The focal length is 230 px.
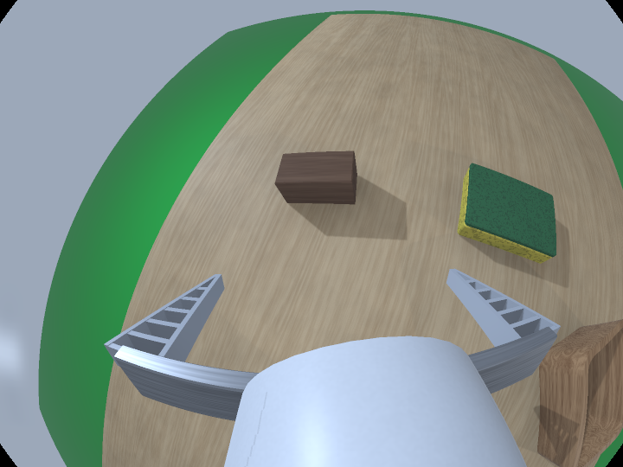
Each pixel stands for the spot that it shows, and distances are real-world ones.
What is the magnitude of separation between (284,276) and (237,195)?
0.126 metres

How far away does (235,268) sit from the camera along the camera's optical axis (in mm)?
245

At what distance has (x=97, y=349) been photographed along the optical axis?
4.265ft

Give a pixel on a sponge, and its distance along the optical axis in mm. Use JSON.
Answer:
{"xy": [507, 214], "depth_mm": 166}

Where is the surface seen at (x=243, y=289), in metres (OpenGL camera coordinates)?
(-0.071, -0.059, -0.234)

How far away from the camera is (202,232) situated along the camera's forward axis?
277mm

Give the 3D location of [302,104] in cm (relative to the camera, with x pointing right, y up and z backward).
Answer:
(-1.4, 20.4, -33.1)

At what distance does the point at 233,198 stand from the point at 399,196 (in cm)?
20.0

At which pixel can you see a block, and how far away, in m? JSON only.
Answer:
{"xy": [317, 177], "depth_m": 0.215}

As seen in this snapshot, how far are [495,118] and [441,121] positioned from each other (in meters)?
0.098

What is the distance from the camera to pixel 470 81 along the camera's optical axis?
0.280 m

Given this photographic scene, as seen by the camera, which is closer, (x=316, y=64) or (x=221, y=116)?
(x=316, y=64)

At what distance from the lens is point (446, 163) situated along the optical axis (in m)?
0.233

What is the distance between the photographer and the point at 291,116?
1.063 feet

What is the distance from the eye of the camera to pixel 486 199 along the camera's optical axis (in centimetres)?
17.8

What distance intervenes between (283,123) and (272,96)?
0.093 meters

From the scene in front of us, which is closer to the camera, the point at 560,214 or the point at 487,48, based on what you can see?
the point at 560,214

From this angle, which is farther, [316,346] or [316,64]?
[316,64]

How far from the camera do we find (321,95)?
330mm
